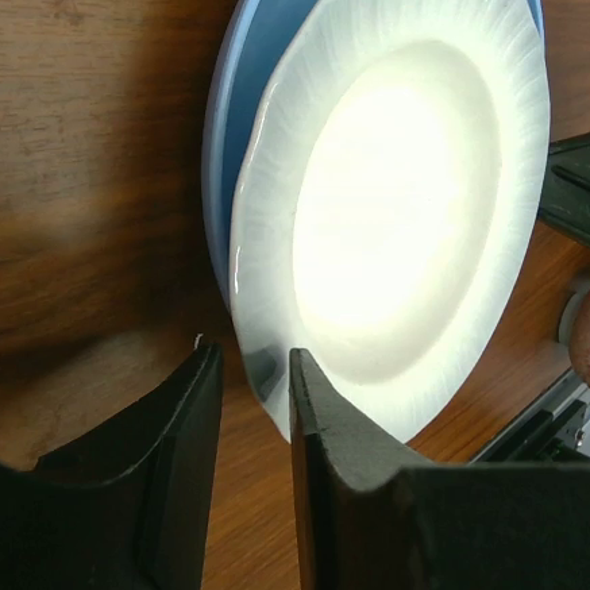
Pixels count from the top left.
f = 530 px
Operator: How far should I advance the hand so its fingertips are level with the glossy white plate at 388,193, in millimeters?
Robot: 80 millimeters
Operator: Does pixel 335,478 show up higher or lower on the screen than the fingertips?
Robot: Lower
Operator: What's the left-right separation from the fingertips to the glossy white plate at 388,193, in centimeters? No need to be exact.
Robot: Right 5 centimeters
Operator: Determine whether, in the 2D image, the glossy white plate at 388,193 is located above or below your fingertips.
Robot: Above
